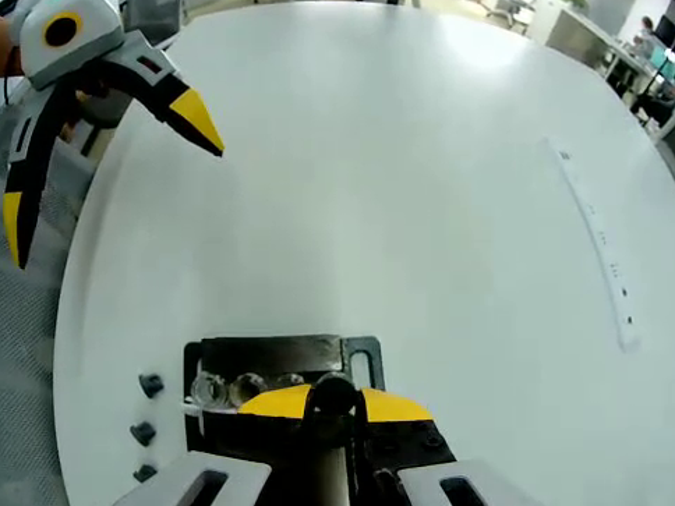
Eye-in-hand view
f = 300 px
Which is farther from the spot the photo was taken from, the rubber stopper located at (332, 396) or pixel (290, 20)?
pixel (290, 20)
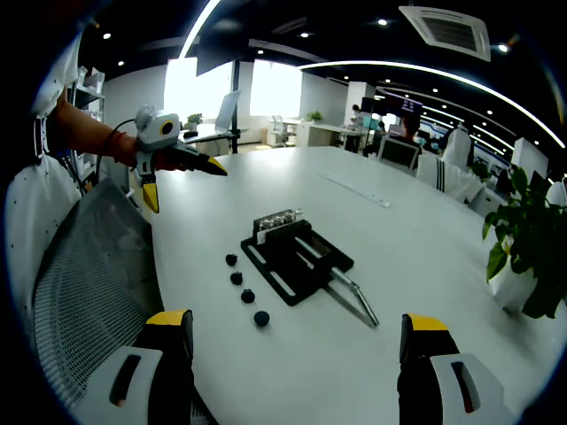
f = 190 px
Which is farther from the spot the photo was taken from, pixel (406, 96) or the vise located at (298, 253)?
pixel (406, 96)
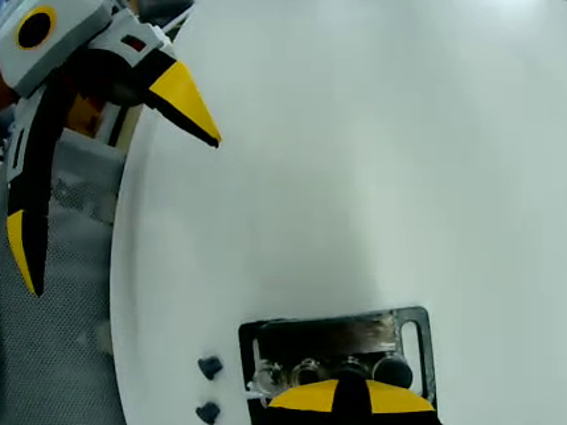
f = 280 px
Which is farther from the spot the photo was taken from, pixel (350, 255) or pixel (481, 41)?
pixel (481, 41)
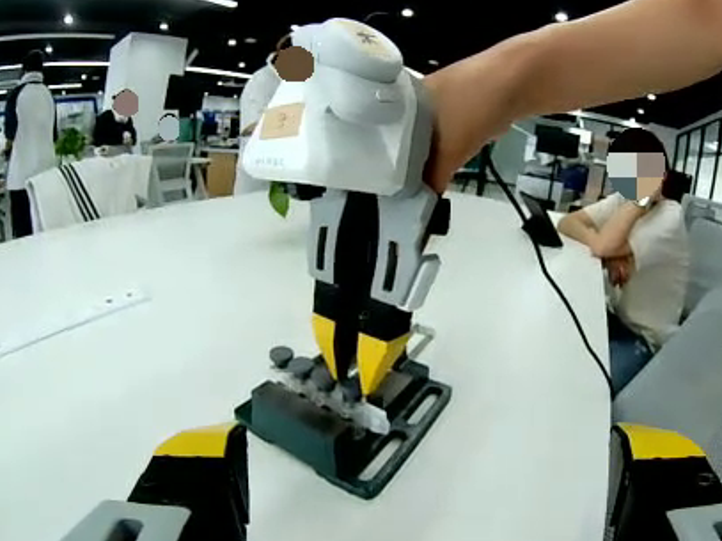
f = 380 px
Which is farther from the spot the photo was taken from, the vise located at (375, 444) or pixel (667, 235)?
pixel (667, 235)
